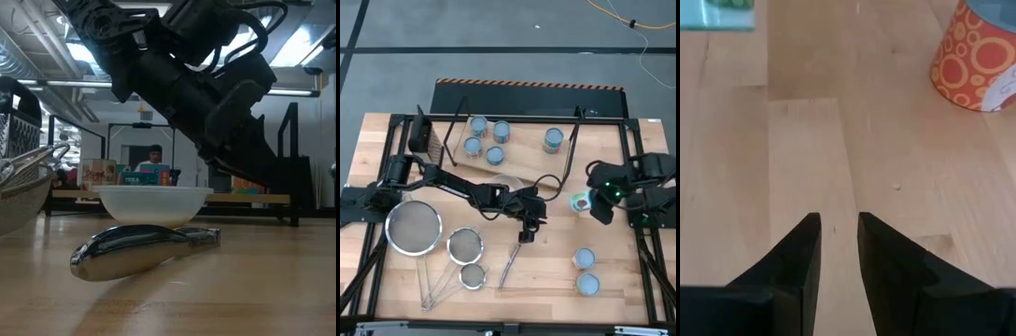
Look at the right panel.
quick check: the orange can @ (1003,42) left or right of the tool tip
right
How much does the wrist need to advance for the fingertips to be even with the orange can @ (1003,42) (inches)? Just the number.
3.0
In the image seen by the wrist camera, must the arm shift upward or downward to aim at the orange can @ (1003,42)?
up
